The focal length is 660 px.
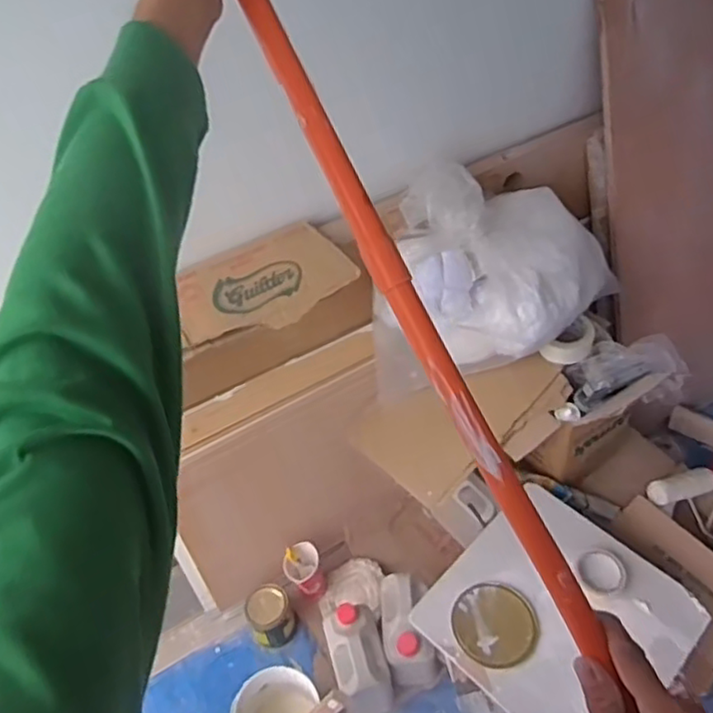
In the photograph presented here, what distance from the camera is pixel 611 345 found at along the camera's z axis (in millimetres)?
1426

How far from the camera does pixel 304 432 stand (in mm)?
1613

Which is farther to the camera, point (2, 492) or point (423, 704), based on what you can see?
point (423, 704)

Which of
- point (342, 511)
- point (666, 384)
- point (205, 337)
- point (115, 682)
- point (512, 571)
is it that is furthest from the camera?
point (342, 511)

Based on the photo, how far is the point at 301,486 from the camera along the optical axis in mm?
1645

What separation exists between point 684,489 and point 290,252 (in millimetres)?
1056

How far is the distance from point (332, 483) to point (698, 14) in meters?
1.40

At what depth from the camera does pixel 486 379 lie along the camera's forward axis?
1.38m

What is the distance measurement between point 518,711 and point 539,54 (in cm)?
129.4

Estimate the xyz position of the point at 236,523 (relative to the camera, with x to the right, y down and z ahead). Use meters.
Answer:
(-0.287, 0.399, 1.573)

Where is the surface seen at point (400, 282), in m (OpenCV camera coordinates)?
(0.029, -0.049, 0.440)

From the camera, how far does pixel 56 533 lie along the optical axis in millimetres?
242

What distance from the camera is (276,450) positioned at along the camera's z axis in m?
1.59

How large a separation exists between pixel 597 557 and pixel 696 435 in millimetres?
870

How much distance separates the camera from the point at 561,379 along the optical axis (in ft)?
4.58

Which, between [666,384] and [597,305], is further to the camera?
[597,305]

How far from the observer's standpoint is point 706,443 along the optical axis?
1.93 meters

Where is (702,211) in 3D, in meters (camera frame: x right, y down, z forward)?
(0.981, -0.410, 1.867)

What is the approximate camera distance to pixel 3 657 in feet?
0.68

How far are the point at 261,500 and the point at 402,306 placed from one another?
1.25 meters

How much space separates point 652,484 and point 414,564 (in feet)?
2.06

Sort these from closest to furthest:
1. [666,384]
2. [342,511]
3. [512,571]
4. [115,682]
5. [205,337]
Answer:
[115,682] < [205,337] < [512,571] < [666,384] < [342,511]

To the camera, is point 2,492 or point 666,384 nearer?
point 2,492
